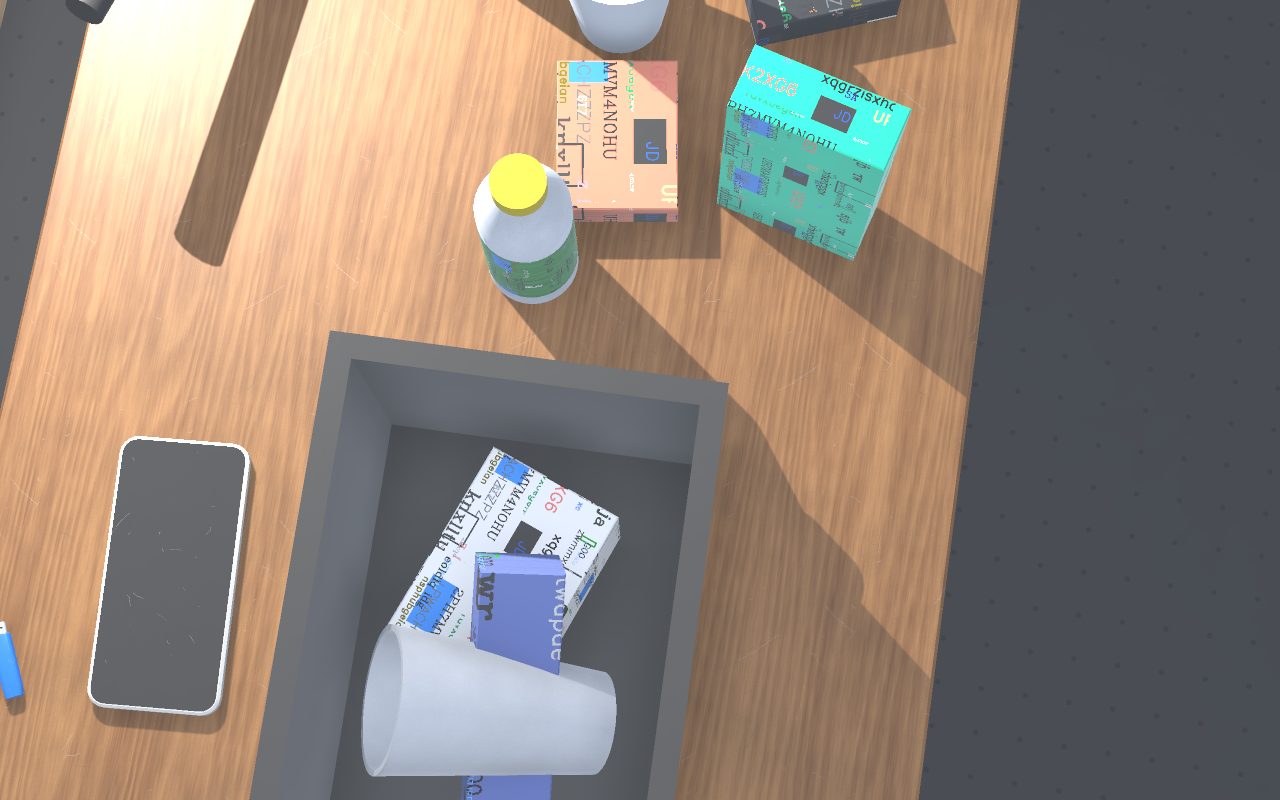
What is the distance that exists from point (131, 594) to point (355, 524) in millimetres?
151

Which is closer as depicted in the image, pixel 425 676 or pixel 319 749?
pixel 425 676

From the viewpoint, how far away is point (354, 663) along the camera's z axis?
1171mm

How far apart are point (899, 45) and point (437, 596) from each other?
0.436m

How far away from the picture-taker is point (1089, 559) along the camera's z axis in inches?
73.21

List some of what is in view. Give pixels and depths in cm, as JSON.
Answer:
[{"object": "cup", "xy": [479, 712], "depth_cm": 101.8}]

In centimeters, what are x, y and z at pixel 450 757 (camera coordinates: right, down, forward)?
(-9.3, 17.5, 102.0)

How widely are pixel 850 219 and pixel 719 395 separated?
173 millimetres

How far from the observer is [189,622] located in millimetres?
1171

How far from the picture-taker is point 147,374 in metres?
1.209

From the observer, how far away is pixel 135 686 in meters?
1.163

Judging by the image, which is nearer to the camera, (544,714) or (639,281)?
(544,714)

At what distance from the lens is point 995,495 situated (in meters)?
1.872

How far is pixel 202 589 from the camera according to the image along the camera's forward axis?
3.853 feet

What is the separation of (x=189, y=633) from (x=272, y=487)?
9.4cm

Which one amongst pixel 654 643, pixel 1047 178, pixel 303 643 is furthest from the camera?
pixel 1047 178

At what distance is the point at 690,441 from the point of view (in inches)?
44.33

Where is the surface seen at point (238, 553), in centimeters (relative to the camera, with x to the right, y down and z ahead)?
(-22.7, 8.7, 118.1)
